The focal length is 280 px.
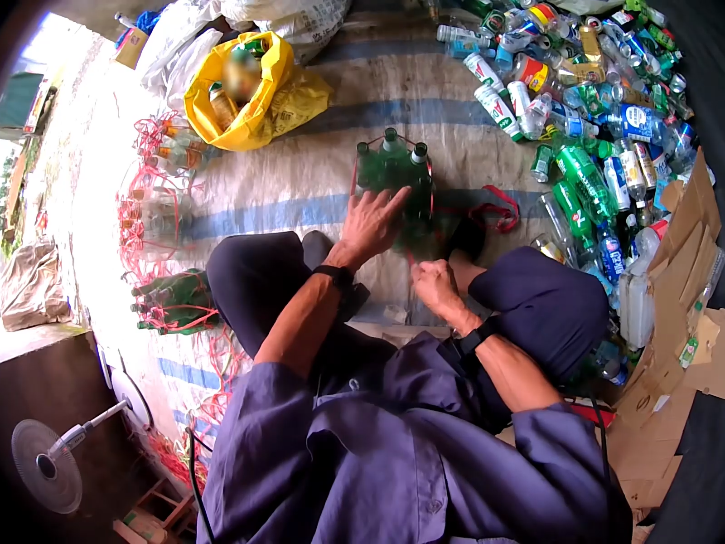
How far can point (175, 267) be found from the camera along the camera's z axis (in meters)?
0.948

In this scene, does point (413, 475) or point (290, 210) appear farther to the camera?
point (290, 210)

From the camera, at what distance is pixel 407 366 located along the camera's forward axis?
0.411 m

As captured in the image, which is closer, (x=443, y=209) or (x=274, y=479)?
(x=274, y=479)

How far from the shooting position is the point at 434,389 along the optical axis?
0.384 metres

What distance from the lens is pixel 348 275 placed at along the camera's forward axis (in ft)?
1.436

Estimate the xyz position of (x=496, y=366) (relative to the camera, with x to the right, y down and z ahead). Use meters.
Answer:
(0.187, 0.136, 0.348)

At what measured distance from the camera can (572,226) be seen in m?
0.614

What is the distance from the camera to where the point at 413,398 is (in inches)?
14.90

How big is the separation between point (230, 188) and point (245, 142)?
25.1 centimetres

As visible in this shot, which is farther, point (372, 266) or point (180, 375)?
point (180, 375)

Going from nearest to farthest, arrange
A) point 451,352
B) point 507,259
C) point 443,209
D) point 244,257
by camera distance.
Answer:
point 244,257
point 451,352
point 507,259
point 443,209

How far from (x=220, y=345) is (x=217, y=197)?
538 mm

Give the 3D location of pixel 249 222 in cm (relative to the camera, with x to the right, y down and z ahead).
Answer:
(-37.4, -16.0, 85.9)

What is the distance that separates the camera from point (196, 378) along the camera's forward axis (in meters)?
0.972

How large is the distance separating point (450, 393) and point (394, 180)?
46.9 cm

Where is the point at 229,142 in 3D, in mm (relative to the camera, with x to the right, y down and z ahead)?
(-367, -344, 633)

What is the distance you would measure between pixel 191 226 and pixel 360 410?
3.106 ft

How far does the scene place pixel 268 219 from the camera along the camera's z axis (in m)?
0.846

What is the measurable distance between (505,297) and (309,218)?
58.7cm

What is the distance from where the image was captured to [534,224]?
72.1 cm

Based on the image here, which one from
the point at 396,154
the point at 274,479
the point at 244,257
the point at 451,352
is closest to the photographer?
the point at 274,479

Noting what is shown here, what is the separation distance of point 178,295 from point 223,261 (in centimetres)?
58.2
